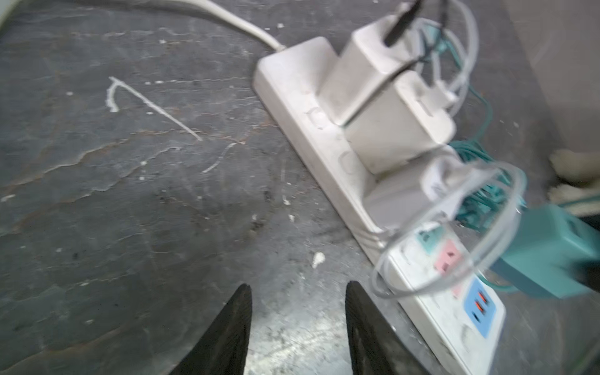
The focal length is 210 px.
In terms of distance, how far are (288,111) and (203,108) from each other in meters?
0.068

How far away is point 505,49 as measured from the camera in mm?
446

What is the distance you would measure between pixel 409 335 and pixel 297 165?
0.576 feet

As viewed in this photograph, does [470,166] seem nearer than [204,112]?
Yes

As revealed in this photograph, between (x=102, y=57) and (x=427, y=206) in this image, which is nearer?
(x=427, y=206)

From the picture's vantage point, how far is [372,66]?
0.124 m

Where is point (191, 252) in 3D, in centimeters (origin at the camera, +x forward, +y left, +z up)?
(13.9, 7.2, -4.6)

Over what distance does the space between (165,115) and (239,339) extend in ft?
0.476

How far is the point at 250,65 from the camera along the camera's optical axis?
19.2cm

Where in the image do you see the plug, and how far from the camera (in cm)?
[549, 252], 11.3 cm

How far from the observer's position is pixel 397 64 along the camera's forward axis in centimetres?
13.1

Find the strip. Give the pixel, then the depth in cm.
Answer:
(292, 85), 16.7 cm

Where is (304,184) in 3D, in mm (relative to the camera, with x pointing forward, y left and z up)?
(184, -4, -5)

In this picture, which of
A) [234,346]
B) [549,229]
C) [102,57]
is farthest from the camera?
[102,57]

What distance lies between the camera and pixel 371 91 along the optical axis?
5.44 inches

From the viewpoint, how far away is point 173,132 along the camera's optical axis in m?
0.153

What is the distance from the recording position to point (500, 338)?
231 mm

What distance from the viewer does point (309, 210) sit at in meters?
0.179

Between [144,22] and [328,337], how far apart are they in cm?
26.9
